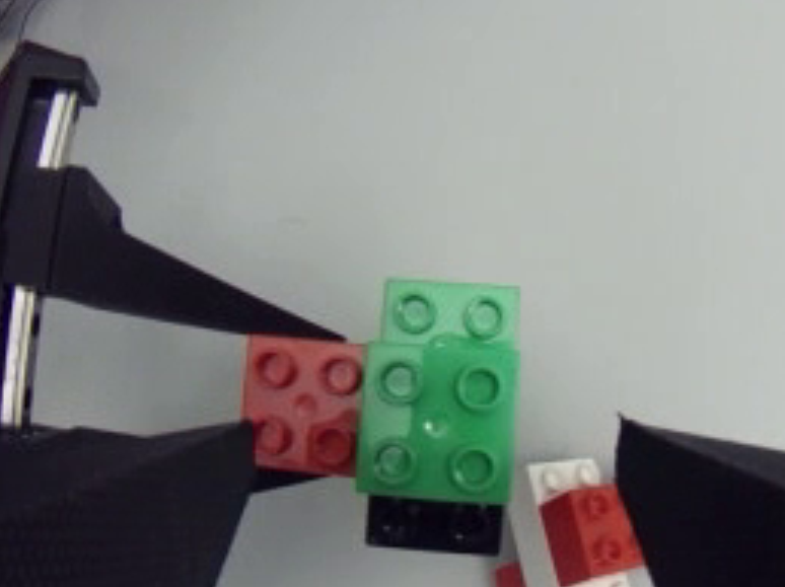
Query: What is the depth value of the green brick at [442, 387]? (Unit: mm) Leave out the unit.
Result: 134
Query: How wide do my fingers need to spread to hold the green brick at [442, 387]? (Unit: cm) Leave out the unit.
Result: 3.0
